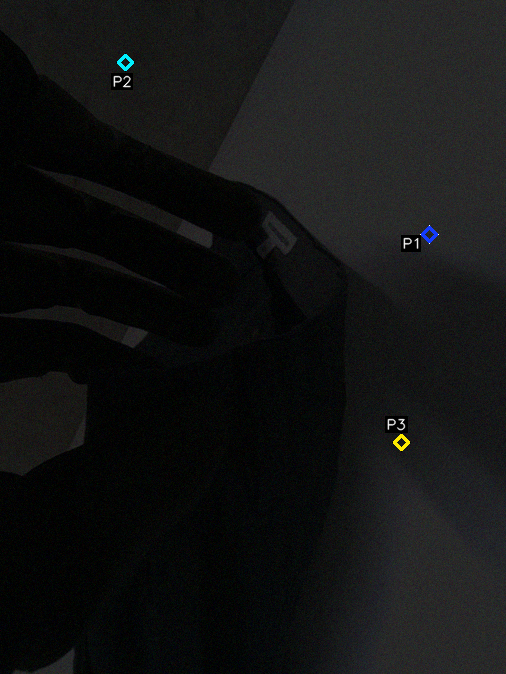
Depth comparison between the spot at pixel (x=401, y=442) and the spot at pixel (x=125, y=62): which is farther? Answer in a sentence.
The spot at pixel (x=125, y=62), it's more distant.
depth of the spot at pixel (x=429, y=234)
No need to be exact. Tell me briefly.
Roughly 9 in from the viewpoint.
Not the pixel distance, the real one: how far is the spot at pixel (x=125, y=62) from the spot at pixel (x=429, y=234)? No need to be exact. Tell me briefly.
21 in
